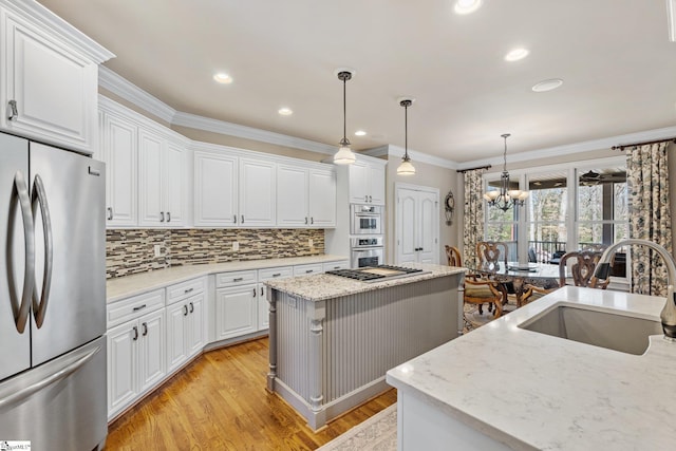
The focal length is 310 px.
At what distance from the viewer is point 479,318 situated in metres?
4.47

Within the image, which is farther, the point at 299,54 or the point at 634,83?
the point at 634,83

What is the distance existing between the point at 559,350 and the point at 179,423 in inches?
93.5

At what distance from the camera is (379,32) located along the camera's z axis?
212 cm

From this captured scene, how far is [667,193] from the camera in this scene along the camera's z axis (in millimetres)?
4223

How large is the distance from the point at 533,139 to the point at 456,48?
3.25 metres

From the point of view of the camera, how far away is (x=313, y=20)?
2.01 m

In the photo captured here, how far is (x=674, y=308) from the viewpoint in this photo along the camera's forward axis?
45.6 inches

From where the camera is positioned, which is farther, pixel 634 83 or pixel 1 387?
pixel 634 83

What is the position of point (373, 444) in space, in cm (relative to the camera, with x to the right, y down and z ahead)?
(22, 138, 193)

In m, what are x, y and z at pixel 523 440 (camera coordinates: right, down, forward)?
(0.38, 0.45, 0.64)

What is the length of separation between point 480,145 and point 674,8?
4404 mm

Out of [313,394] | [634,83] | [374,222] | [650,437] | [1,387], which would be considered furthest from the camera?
[374,222]

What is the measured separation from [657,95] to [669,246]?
7.60 ft

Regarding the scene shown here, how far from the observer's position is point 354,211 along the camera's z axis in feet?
15.3

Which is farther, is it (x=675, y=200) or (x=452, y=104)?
(x=675, y=200)

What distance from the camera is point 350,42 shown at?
2240mm

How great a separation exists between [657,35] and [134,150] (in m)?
4.12

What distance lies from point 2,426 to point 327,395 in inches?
66.0

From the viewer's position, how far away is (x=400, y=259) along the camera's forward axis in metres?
5.39

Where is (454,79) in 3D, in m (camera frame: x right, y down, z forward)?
(1.07, -1.33, 2.80)

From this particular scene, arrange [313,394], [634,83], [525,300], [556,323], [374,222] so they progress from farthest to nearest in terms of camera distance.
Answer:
[374,222], [525,300], [634,83], [313,394], [556,323]

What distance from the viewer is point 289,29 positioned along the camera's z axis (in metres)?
2.10
